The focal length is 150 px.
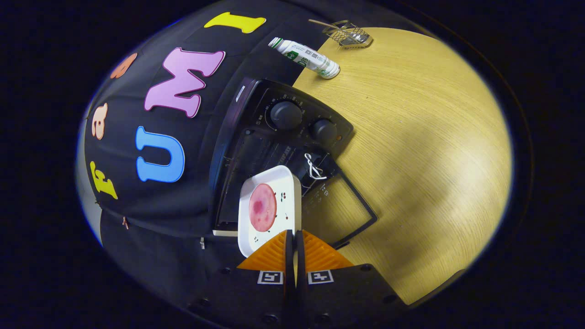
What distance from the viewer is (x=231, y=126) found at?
161mm

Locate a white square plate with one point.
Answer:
(285, 183)

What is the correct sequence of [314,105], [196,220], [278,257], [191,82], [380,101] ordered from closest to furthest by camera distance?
1. [278,257]
2. [314,105]
3. [380,101]
4. [191,82]
5. [196,220]

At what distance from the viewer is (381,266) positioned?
153 millimetres

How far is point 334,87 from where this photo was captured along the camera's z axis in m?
0.307

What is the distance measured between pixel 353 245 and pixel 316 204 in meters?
0.120

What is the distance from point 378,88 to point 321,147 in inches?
7.04

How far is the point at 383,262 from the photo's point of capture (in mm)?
155

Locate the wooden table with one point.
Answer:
(424,151)

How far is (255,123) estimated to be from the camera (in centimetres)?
15.8

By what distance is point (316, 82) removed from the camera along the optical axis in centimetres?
36.9

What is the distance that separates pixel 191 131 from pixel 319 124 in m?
0.623

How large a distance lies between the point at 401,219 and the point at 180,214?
909 millimetres

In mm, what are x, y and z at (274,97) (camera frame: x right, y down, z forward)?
(-24, -92, 146)

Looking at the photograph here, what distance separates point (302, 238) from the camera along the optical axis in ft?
0.399

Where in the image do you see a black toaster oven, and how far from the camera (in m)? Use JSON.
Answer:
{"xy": [283, 136], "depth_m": 0.187}

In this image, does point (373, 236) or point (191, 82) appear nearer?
point (373, 236)

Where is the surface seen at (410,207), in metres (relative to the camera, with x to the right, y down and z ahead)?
(0.152, 0.056, 0.152)

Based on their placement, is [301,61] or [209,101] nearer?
[301,61]

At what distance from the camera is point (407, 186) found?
16.2cm

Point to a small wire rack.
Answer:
(348, 34)
